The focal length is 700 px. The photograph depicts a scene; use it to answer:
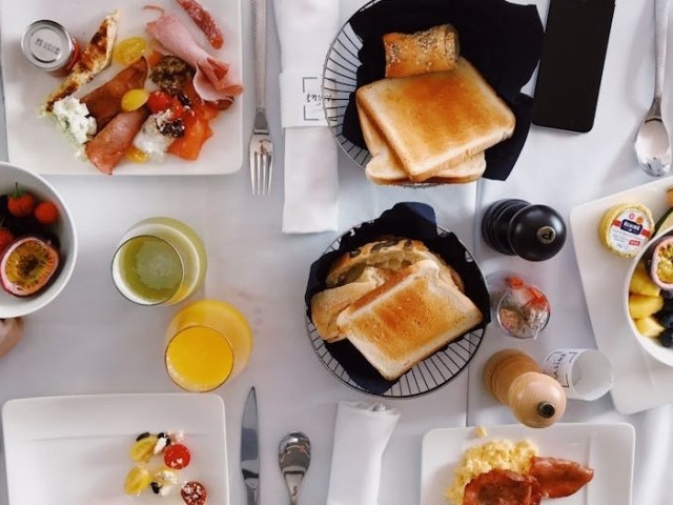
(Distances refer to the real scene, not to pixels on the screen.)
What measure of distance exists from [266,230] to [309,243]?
71 mm

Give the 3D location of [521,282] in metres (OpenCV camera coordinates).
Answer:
(0.29, 0.05, 1.11)

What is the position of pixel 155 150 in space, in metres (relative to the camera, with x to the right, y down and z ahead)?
(-0.27, -0.15, 1.02)

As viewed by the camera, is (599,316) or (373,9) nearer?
(373,9)

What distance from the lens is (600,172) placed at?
117 centimetres

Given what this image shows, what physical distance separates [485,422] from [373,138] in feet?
1.67

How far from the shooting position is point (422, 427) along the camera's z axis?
1161mm

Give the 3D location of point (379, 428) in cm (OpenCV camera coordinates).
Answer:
(7, 28, 111)

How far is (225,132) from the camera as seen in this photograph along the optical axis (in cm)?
104

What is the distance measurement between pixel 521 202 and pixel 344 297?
0.33 meters

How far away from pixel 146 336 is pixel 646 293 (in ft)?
2.61

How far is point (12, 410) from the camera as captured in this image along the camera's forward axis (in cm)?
107

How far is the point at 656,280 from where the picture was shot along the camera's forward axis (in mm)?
1103

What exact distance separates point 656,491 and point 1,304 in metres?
1.11

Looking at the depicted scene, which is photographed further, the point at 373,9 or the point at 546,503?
the point at 546,503

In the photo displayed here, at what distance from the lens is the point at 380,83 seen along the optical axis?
3.40 feet

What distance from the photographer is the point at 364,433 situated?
111 cm

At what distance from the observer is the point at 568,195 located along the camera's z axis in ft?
3.81

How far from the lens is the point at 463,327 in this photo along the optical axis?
1.05 m

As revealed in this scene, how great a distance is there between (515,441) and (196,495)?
0.53 metres
